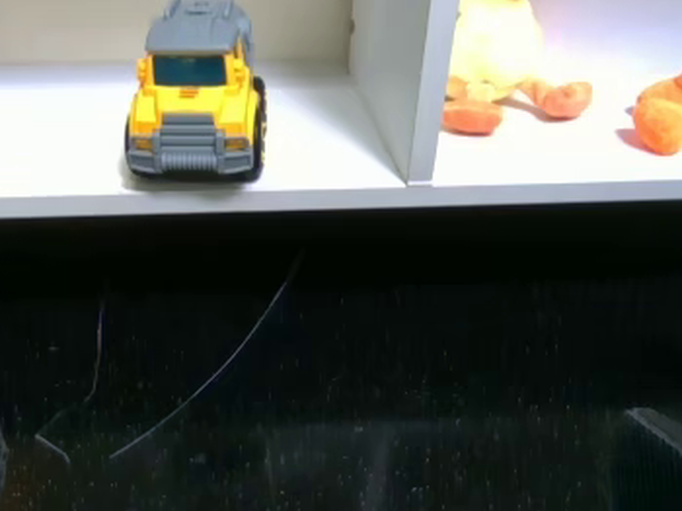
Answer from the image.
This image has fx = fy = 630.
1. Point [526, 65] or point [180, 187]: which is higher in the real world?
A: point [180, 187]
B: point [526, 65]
B: point [526, 65]
